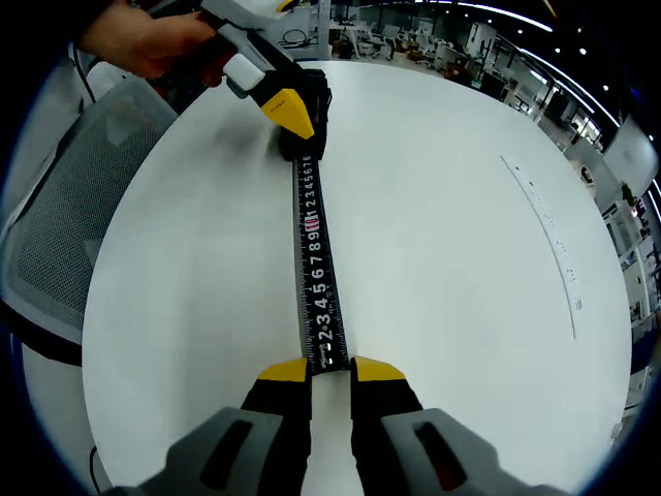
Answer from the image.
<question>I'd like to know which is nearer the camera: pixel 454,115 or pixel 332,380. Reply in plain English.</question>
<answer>Closer: pixel 332,380</answer>
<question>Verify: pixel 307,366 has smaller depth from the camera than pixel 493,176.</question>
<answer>yep</answer>
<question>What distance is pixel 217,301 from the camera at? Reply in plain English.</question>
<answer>14.0cm or so.</answer>
